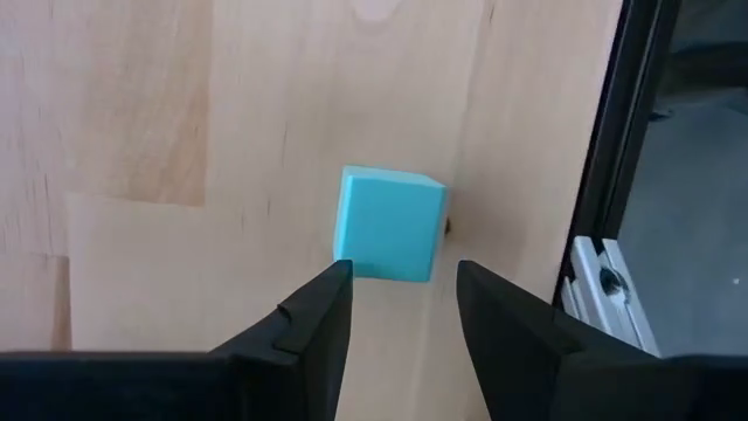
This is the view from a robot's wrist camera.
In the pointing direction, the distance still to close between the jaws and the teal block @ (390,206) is 1.7 centimetres.
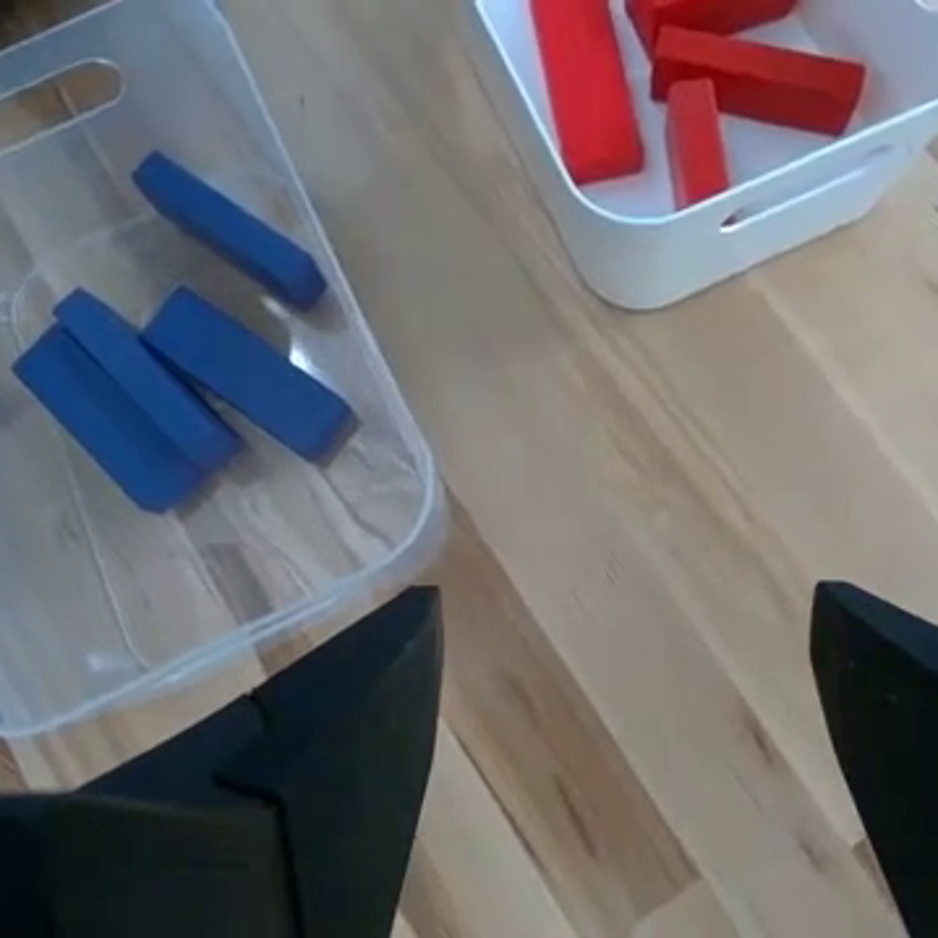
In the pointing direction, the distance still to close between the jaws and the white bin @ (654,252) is 16.9 centimetres.
